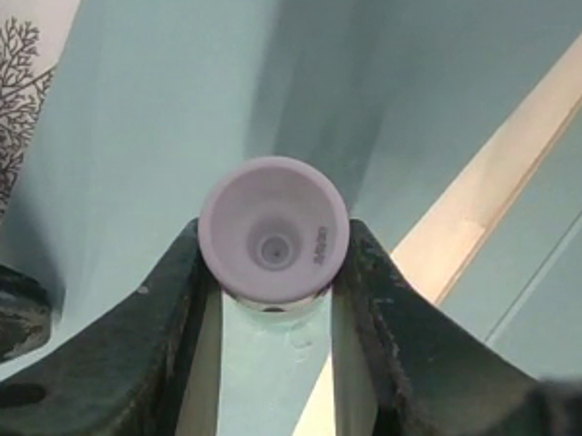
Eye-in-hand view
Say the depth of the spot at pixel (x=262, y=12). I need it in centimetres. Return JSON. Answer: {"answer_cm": 16.3}
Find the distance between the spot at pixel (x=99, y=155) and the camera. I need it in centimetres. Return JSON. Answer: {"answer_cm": 18.9}
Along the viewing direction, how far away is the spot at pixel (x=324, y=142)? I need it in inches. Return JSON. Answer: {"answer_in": 6.7}
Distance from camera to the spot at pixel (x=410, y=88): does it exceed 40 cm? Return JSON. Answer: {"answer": false}
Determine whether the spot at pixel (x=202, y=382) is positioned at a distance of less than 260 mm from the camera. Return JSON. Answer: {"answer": true}
